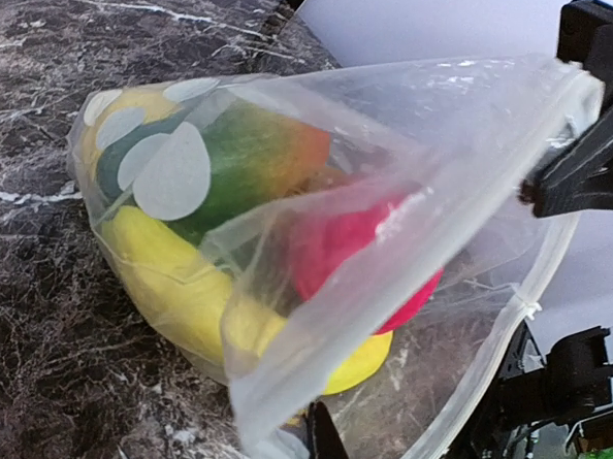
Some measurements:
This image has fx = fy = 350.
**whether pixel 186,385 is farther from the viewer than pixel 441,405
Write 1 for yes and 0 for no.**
0

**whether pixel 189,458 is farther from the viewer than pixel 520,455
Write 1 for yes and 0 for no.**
1

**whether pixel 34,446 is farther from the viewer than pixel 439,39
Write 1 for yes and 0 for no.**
0

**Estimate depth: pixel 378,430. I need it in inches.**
9.6 in.

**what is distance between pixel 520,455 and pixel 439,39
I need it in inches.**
23.4 in.

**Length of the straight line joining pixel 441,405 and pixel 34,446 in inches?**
12.9 in.

